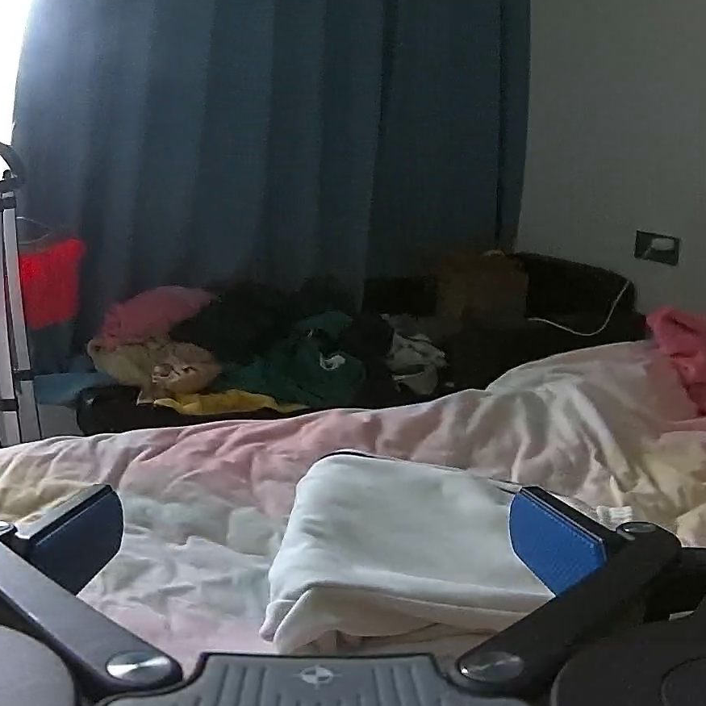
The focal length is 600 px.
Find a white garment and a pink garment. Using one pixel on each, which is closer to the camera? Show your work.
White garment: at (390, 547), depth ≈ 51.7 cm
Pink garment: at (148, 314), depth ≈ 156.5 cm
Depths: 51.7 < 156.5
Closer to the camera: white garment
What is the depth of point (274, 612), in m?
0.438
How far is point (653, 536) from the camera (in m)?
0.088
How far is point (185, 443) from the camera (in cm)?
77.3
